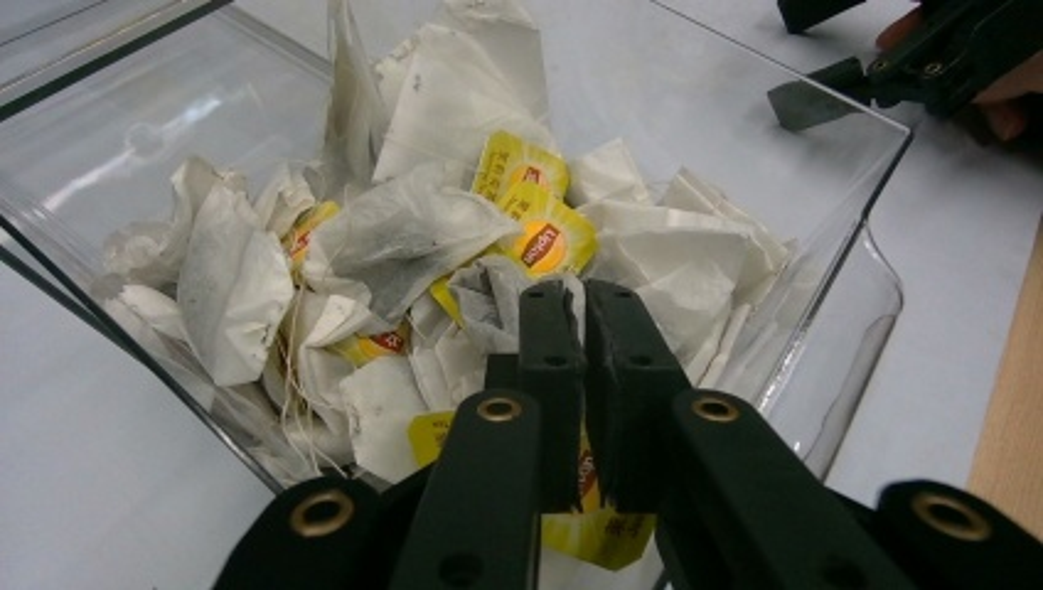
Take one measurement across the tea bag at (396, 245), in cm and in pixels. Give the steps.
Real size: about 4.4 cm
Edge pixels: (335, 293), (464, 192)
Size in pixels = sqrt((464 - 335)^2 + (293 - 192)^2) = 164 px
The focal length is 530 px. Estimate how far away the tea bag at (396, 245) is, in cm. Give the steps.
Depth = focal length * real size / size in pixels = 530 * 4.4 / 164 = 14.2 cm
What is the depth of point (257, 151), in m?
0.238
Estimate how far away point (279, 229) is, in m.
0.155
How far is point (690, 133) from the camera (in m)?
0.258
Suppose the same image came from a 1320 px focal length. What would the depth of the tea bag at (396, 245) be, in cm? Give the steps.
Depth = focal length * real size / size in pixels = 1320 * 4.4 / 164 = 35.4 cm
